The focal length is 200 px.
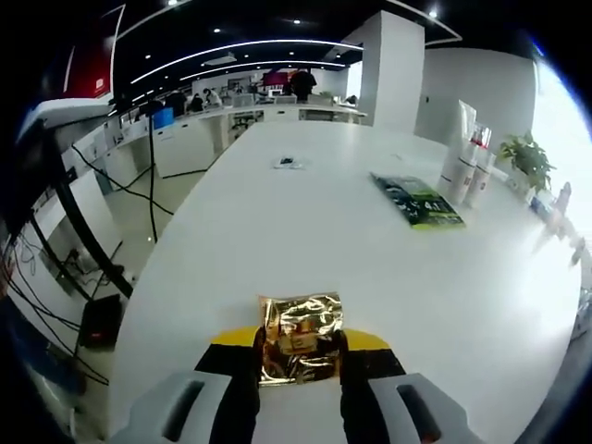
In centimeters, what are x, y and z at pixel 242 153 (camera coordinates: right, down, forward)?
(-14.6, -21.4, 42.2)

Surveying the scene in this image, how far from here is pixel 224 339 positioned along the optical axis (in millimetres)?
86

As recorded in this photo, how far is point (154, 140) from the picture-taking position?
1743 millimetres

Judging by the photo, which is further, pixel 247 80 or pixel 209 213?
pixel 247 80

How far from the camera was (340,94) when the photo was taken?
4.36 m

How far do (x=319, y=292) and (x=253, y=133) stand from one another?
2.142 feet

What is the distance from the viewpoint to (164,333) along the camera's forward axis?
11.3 centimetres

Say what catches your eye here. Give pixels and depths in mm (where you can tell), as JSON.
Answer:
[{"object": "dark green booklet", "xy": [418, 200], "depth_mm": 259}, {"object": "crinkly gold foil packet", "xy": [299, 347], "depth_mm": 105}, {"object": "potted plant", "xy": [525, 159]}]

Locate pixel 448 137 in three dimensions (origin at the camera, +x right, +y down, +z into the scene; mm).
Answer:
(2158, -1554, 1996)

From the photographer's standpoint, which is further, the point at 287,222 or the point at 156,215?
the point at 156,215

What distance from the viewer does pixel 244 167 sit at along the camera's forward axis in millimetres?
344

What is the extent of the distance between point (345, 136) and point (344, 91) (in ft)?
18.05

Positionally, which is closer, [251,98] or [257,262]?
[257,262]

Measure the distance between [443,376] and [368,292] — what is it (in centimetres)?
9.8

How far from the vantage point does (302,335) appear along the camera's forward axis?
11.0 centimetres

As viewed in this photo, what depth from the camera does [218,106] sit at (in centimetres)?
355.9

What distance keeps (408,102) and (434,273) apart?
9.488 feet

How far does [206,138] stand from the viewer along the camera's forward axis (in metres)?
1.94
